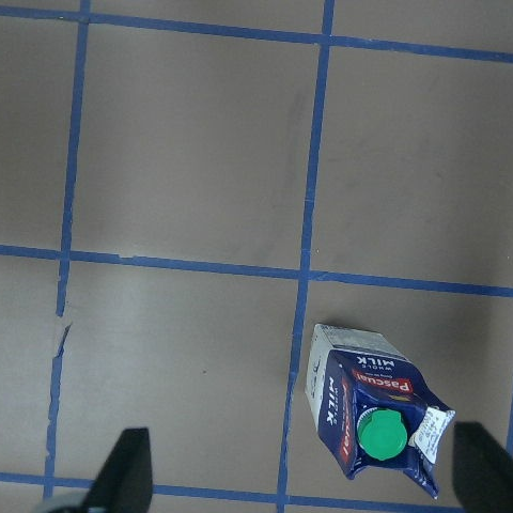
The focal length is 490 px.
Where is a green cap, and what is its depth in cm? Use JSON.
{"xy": [382, 433], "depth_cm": 32.5}
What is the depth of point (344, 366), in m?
0.369
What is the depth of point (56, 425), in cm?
51.6
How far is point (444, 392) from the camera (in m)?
0.524
